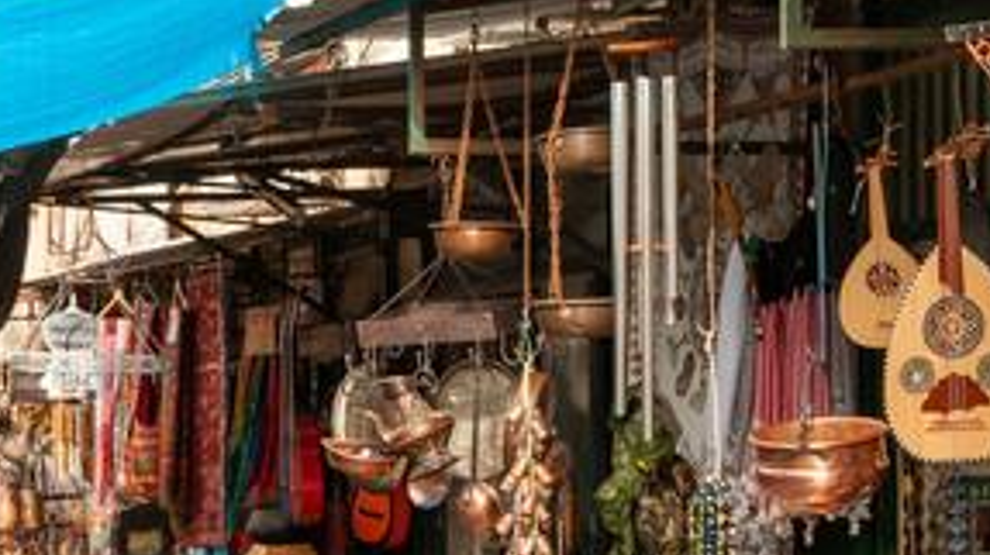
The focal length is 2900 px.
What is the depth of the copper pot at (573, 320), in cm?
900.0
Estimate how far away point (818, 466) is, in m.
8.031
